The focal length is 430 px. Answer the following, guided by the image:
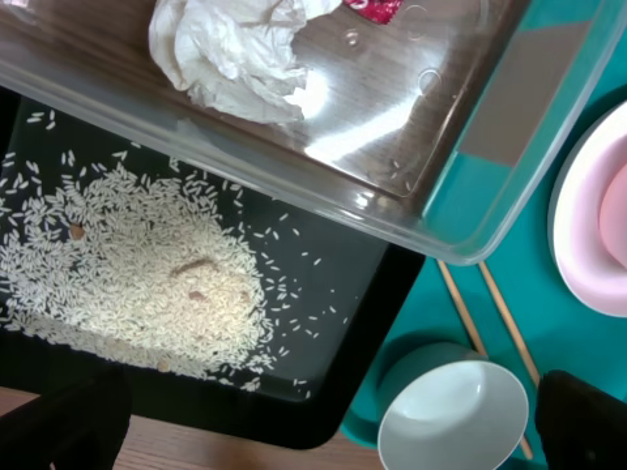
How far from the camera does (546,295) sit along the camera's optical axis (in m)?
0.34

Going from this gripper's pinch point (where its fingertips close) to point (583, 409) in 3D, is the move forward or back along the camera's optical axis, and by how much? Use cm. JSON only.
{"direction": "back", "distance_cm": 2.0}

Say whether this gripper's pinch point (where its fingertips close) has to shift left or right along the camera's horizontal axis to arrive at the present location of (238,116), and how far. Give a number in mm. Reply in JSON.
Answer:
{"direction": "left", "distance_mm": 46}

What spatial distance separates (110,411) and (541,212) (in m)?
0.32

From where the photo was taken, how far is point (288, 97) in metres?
0.24

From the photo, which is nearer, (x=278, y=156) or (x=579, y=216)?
(x=278, y=156)

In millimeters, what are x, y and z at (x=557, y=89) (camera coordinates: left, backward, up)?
(-121, -203, 72)

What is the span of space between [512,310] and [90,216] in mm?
321

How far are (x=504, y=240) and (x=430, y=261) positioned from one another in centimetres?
6.2

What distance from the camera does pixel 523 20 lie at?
0.26m

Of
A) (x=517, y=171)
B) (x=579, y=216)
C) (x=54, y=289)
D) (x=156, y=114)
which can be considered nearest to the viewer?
(x=517, y=171)

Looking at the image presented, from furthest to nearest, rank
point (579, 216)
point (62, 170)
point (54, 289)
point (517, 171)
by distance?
point (579, 216), point (54, 289), point (62, 170), point (517, 171)

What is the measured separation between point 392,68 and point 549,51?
9.3cm

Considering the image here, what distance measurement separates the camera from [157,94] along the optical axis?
0.26 metres

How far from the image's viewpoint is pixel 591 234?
31.4 cm

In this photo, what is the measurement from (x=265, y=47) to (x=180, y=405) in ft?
0.81

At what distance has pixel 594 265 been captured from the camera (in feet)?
1.06

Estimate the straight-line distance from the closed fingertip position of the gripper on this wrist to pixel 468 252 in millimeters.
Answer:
143

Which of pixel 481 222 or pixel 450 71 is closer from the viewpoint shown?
pixel 481 222

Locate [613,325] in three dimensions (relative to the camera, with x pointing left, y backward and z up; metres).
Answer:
(-0.268, -0.361, -0.081)

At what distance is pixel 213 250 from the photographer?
29.2 cm

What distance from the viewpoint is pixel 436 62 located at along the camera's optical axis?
0.903 feet

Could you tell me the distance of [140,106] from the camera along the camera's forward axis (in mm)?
231

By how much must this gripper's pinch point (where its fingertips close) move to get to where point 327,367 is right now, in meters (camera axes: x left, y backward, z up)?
(-0.007, -0.239, -0.071)

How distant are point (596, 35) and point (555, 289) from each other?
21.5 cm

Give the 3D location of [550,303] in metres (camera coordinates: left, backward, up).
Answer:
(-0.200, -0.345, -0.058)

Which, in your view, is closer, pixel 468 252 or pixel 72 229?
pixel 468 252
